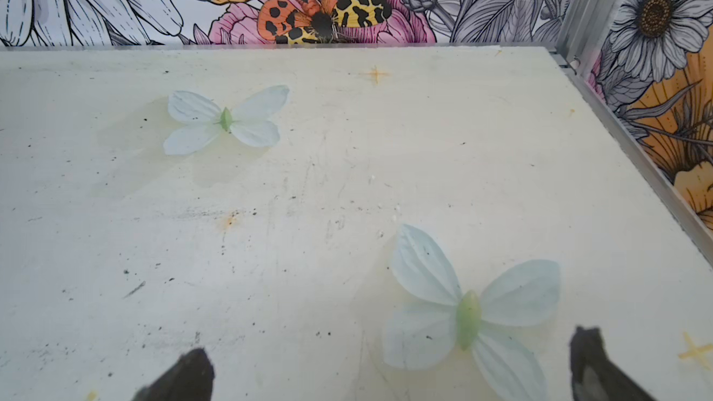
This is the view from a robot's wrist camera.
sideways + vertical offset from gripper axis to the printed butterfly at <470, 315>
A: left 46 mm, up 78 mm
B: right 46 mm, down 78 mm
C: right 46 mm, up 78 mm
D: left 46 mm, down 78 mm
B
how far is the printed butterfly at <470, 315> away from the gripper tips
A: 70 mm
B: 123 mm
B
